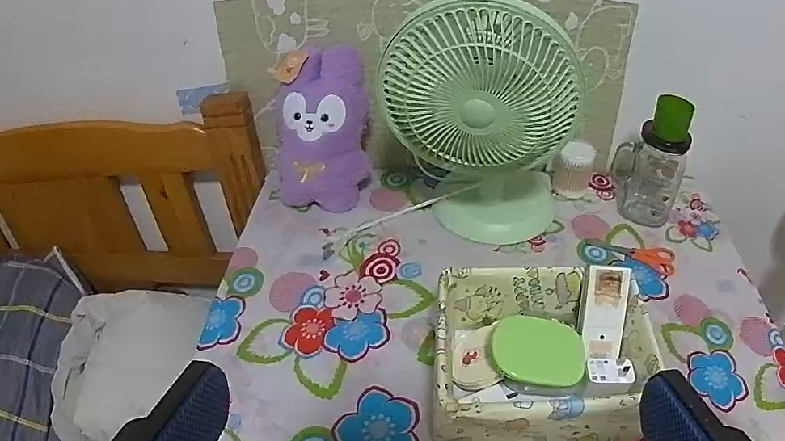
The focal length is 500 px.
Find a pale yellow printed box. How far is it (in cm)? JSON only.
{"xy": [472, 295], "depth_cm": 49.0}
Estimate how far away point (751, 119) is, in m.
0.711
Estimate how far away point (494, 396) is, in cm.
43.8
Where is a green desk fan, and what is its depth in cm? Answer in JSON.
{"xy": [481, 80], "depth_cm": 45.6}
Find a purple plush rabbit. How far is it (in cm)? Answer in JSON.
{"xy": [324, 109], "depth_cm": 63.4}
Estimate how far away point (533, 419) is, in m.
0.363
